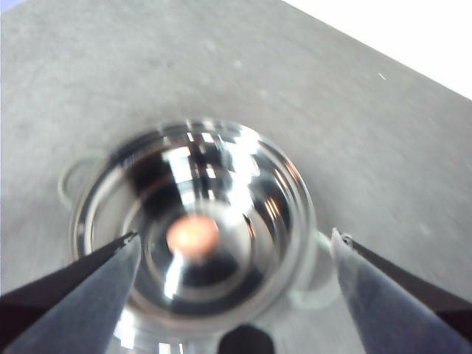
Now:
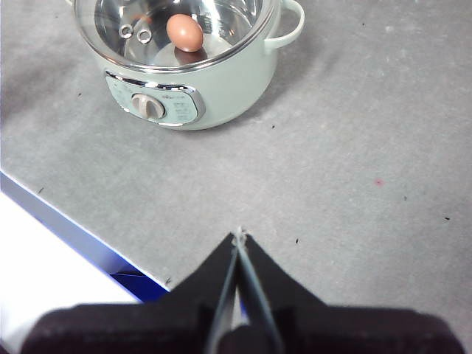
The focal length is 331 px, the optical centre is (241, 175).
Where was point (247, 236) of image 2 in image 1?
on the gripper
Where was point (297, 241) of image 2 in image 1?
out of view
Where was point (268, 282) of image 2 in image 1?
on the gripper
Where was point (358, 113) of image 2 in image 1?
hidden
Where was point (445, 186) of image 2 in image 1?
out of view
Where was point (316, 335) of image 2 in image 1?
on the gripper
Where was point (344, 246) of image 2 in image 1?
out of view
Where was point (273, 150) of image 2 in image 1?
out of view
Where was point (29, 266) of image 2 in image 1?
out of view
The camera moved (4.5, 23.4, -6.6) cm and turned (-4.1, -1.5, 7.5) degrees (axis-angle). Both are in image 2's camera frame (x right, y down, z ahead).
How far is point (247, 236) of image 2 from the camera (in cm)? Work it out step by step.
Match in image 1: it moves with the camera, so can't triangulate
Depth ≈ 13.1 cm
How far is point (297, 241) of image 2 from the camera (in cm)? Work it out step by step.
Match in image 1: out of view, so can't triangulate
Depth ≈ 41.1 cm
